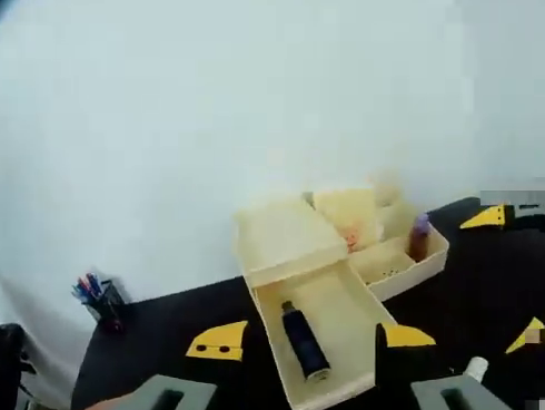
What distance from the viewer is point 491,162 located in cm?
49.1

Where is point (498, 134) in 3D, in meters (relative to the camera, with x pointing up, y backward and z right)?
(0.231, -0.430, 0.654)

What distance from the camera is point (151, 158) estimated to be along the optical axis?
0.404m

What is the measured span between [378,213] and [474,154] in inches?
18.30

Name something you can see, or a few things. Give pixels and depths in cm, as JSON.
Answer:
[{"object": "dark bottle", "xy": [304, 341], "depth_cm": 22.8}, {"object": "drawer", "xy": [338, 311], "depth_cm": 28.4}, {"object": "organiser", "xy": [286, 240], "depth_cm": 32.6}]

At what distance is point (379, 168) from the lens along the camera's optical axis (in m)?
0.489

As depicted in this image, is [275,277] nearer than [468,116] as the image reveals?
Yes

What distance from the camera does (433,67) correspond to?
1.354 feet

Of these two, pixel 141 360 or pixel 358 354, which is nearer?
pixel 358 354

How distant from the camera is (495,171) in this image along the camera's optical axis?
485 mm

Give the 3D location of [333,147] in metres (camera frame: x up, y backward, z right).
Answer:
(0.117, -0.456, 0.120)

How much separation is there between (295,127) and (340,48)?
0.641 ft

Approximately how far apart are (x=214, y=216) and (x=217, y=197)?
0.040 m

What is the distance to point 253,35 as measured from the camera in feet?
1.167

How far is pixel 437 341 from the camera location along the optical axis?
23.1 centimetres

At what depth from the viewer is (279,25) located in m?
0.354

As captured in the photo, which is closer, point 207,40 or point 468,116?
point 207,40

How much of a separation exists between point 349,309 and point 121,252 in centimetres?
47.7
